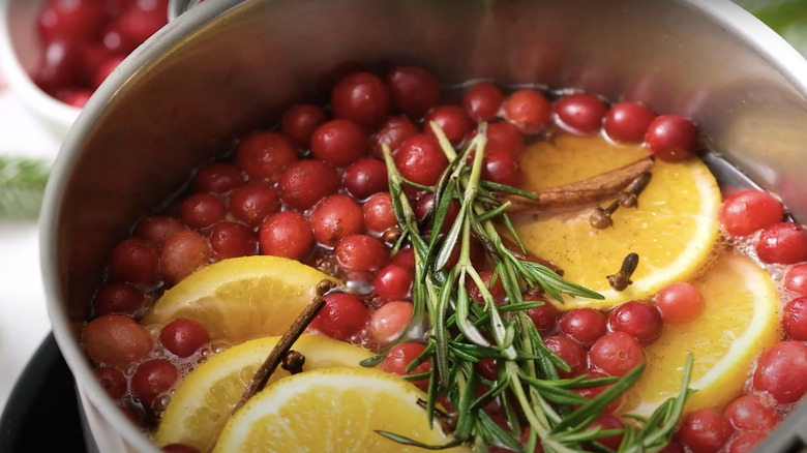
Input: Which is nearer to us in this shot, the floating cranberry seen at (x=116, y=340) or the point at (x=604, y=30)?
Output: the floating cranberry seen at (x=116, y=340)
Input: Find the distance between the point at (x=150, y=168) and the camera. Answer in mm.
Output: approx. 407mm
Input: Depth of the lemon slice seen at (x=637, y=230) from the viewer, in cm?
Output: approx. 39.8cm
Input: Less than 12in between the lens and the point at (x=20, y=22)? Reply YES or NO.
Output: NO
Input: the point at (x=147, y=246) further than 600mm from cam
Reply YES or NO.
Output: NO
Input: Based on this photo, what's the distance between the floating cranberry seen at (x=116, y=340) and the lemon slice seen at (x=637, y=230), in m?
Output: approx. 0.158m
